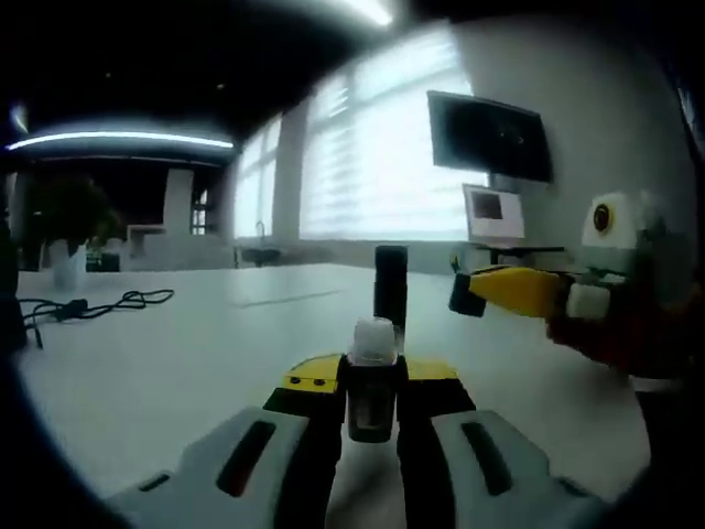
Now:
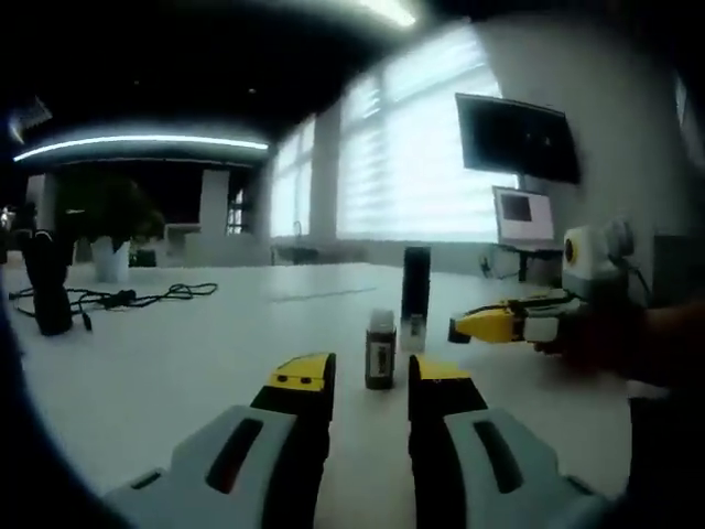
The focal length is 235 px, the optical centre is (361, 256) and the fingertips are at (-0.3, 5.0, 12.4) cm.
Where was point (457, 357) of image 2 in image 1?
[443, 359]
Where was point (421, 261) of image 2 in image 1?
[398, 261]
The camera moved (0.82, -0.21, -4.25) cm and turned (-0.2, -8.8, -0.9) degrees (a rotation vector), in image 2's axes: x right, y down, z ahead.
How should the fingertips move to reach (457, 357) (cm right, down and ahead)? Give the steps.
Same point in image 1: (443, 359)
Lens distortion: too large to triangulate
Estimated depth ≈ 25.2 cm
Right of the camera ≈ 11.9 cm
Down from the camera ≈ 12.4 cm
From the fingertips = (right, down, depth) - fingertips = (11.9, 12.4, 25.2) - (-0.3, 5.0, 12.4) = (12.2, 7.4, 12.8) cm
Would closing now pinch that exact spot? no
